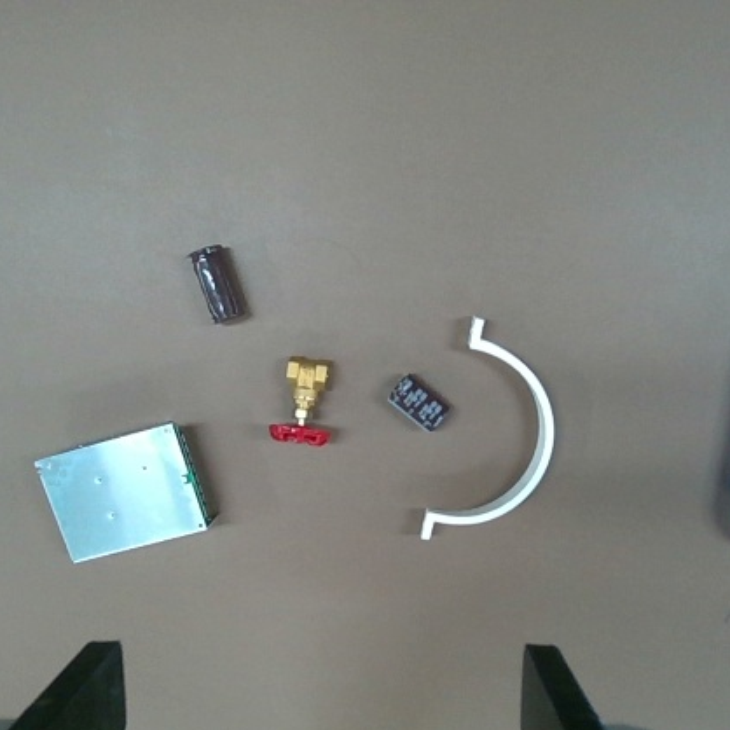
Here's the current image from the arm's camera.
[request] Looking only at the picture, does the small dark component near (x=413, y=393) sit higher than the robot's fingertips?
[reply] yes
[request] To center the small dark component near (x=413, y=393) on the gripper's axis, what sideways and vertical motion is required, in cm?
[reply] right 5.0 centimetres, then up 5.4 centimetres
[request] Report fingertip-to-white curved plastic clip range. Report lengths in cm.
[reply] about 44.5 centimetres
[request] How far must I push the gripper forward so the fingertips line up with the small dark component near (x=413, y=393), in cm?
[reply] about 41.5 centimetres
